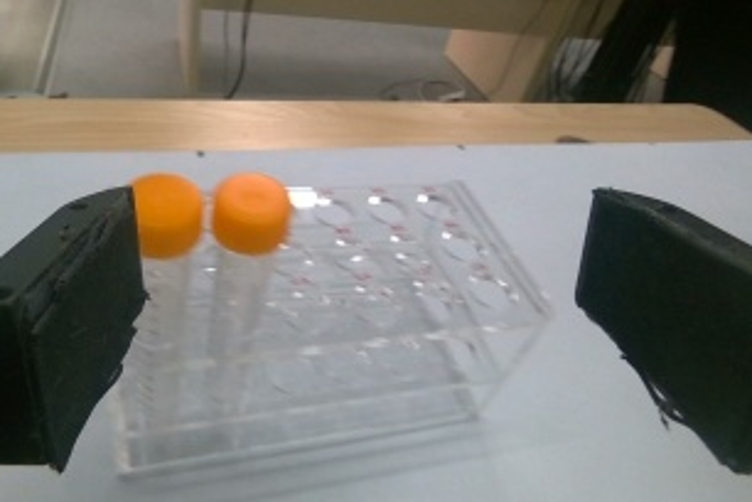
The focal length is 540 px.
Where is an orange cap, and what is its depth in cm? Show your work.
Position in the image: (251, 200)
Opposite edges: (248, 254), (255, 173)
Span in pixels = sqrt((255 - 248)**2 + (254 - 173)**2) = 81 px
Actual span ~ 2.2 cm
Depth = focal length * actual span / span in pixels = 540 * 2.2 / 81 = 14.7 cm
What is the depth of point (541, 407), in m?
0.246
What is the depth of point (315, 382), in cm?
20.3
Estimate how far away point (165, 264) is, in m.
0.134
